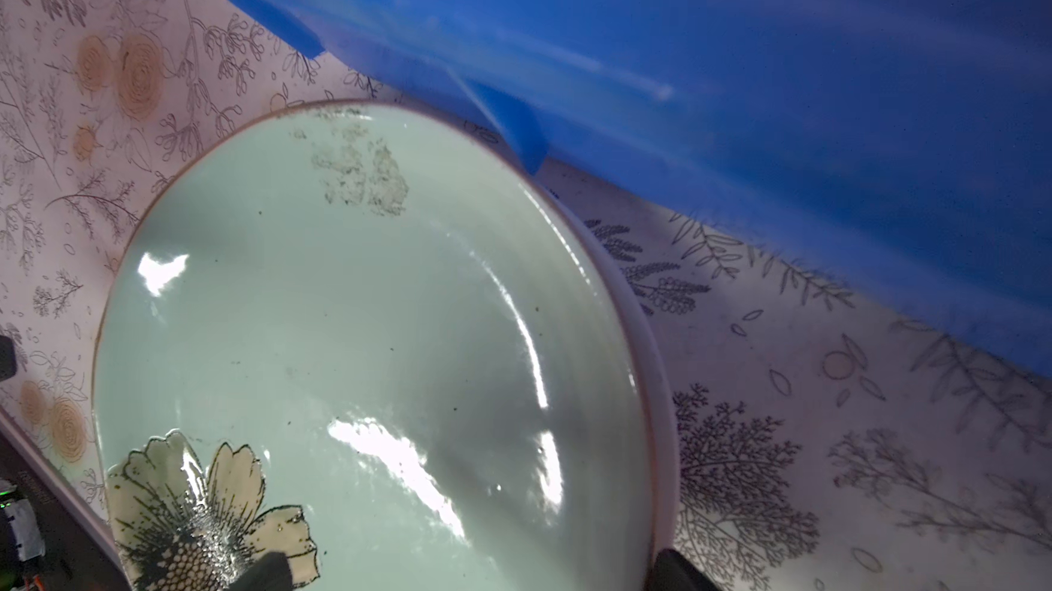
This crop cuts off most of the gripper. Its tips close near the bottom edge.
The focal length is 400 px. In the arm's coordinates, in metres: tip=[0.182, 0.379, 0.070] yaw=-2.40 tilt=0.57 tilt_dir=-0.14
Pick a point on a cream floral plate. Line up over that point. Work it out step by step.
Cream floral plate: pixel (371, 335)
Spot straight below the gripper: (502, 523)
Gap right in the image ≈ -0.044 m
Gap up in the image ≈ 0.053 m
Image right, in the arm's axes = (cos(yaw), sin(yaw)) = (cos(-2.40), sin(-2.40)) = (-0.737, -0.675)
Image up, in the arm's axes = (-sin(yaw), cos(yaw)) = (0.675, -0.737)
Move = gap right × image right + gap up × image up = -0.044 × (-0.737, -0.675) + 0.053 × (0.675, -0.737) = (0.068, -0.009) m
Target = tip + move = (0.182, 0.379) + (0.068, -0.009) = (0.250, 0.370) m
Length of the move = √(0.068² + (-0.009)²) = 0.069 m
Already lined up (within 0.02 m)? 0.069 ≥ 0.02, so no
